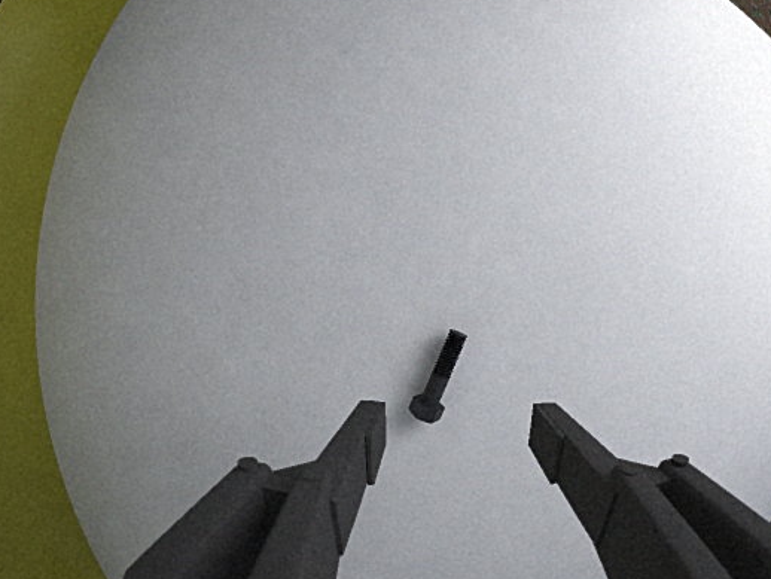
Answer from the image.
Does the bolt lie closer than 13 cm to the tips of the claw? Write 1 for yes and 0 for no. 1
Please estimate how far point (750, 299) lies ahead of the gripper tips along its pointing axis. In centimetres, please. Just the number. 9.9
I need the approach-axis distance from the fingertips to point (466, 332). In centimetres, please. Just the number. 9.9
How far forward, along the gripper's axis, is point (532, 527) from the tips of the jaws (centimetres)? Just the number. 10.7
My fingers vs point (466, 332): how far apart, left to right (centimetres)? Just the number. Positive means left. -1.2
Vertical misalignment, gripper frame, to point (466, 332): how much and which way (centimetres)? Just the number. Positive means up. 1.8
Does point (750, 299) lie left or right of the jaws? right
How far above or below the gripper's pointing line is point (532, 527) in the wrist camera image (centimetres)? Just the number. Count up as positive. -15.1
